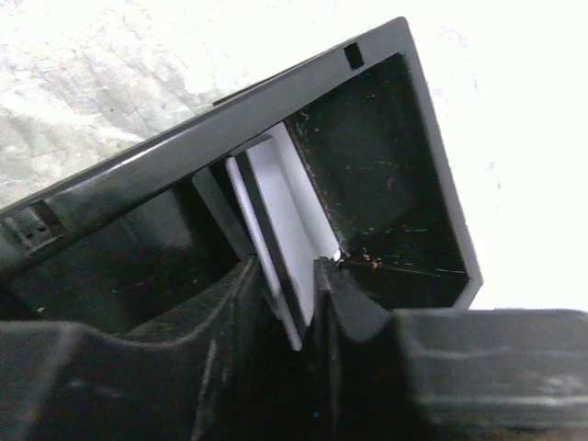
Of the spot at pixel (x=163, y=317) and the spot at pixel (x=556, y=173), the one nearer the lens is the spot at pixel (x=163, y=317).
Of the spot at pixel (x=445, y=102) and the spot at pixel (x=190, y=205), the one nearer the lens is the spot at pixel (x=190, y=205).
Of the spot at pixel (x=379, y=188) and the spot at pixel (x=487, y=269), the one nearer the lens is the spot at pixel (x=379, y=188).
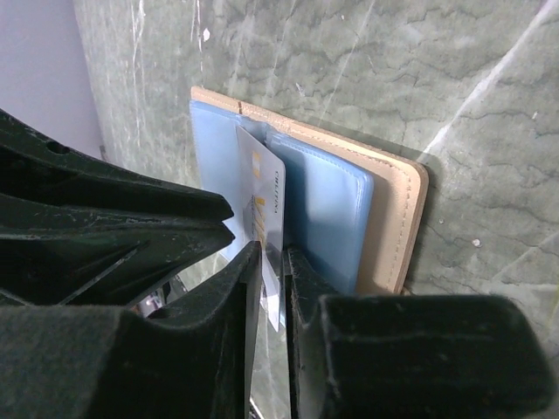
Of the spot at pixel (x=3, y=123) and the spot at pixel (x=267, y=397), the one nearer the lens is the spot at pixel (x=3, y=123).
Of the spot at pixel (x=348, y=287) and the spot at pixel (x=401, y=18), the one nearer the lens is the spot at pixel (x=401, y=18).
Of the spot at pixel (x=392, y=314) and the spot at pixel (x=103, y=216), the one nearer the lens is the spot at pixel (x=392, y=314).
